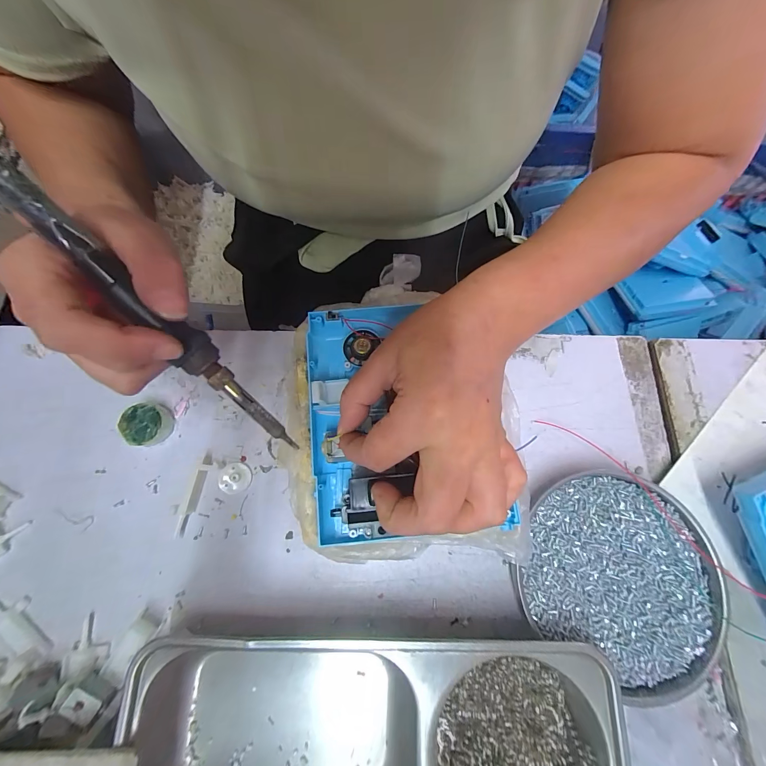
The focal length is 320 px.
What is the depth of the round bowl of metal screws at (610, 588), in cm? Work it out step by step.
Endpoints: (628, 478), (628, 705)
Real span: about 16.0 cm
Span in pixels = 705 - 478 = 227 px
Depth = focal length * real span / span in pixels = 320 * 16.0 / 227 = 22.6 cm
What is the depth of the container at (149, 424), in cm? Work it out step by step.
Endpoints: (117, 424), (175, 424)
Real span: about 4.5 cm
Span in pixels = 175 - 117 = 58 px
Depth = focal length * real span / span in pixels = 320 * 4.5 / 58 = 24.8 cm
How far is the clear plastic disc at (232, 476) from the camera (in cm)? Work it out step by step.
Endpoints: (217, 478), (252, 478)
Real span: about 2.7 cm
Span in pixels = 252 - 217 = 35 px
Depth = focal length * real span / span in pixels = 320 * 2.7 / 35 = 24.7 cm
